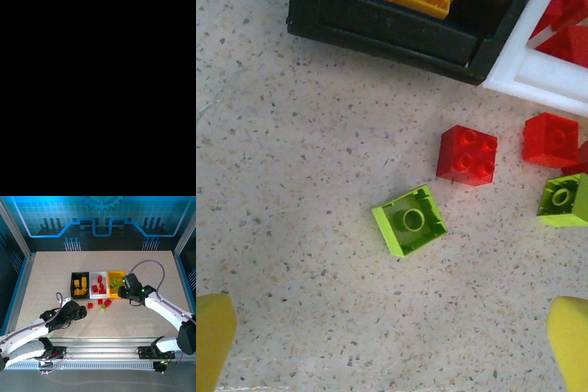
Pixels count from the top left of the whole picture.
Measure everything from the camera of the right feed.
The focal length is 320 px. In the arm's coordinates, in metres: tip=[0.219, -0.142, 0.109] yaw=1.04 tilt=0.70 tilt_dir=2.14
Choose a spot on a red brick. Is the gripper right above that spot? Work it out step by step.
Red brick: pixel (467, 154)
Going straight down, the gripper lands at: (331, 276)
Error right in the picture ≈ 0.079 m
Error up in the picture ≈ 0.073 m
Picture right, in the arm's axes = (cos(yaw), sin(yaw)) = (cos(1.04), sin(1.04)) = (0.506, 0.862)
Picture up, in the arm's axes = (-sin(yaw), cos(yaw)) = (-0.862, 0.506)
Move = error right × picture right + error up × picture up = 0.079 × (0.506, 0.862) + 0.073 × (-0.862, 0.506) = (-0.023, 0.105) m
Target = tip + move = (0.219, -0.142) + (-0.023, 0.105) = (0.196, -0.037) m
Distance to move = √((-0.023)² + 0.105²) = 0.107 m
Lined up (within 0.02 m)? 0.107 ≥ 0.02, so no
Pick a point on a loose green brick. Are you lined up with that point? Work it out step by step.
Loose green brick: pixel (409, 221)
Going straight down, the gripper lands at: (331, 276)
Error right in the picture ≈ 0.042 m
Error up in the picture ≈ 0.031 m
Picture right, in the arm's axes = (cos(yaw), sin(yaw)) = (cos(1.04), sin(1.04)) = (0.506, 0.862)
Picture up, in the arm's axes = (-sin(yaw), cos(yaw)) = (-0.862, 0.506)
Move = error right × picture right + error up × picture up = 0.042 × (0.506, 0.862) + 0.031 × (-0.862, 0.506) = (-0.005, 0.052) m
Target = tip + move = (0.219, -0.142) + (-0.005, 0.052) = (0.214, -0.090) m
Distance to move = √((-0.005)² + 0.052²) = 0.052 m
Lined up (within 0.02 m)? 0.052 ≥ 0.02, so no
